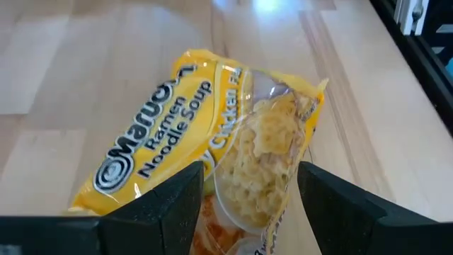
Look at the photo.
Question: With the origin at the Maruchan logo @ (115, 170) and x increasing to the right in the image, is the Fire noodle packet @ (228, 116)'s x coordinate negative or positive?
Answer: positive

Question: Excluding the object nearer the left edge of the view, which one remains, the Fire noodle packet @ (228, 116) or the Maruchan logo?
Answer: the Fire noodle packet

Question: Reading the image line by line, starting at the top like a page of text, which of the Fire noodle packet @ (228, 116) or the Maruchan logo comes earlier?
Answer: the Fire noodle packet

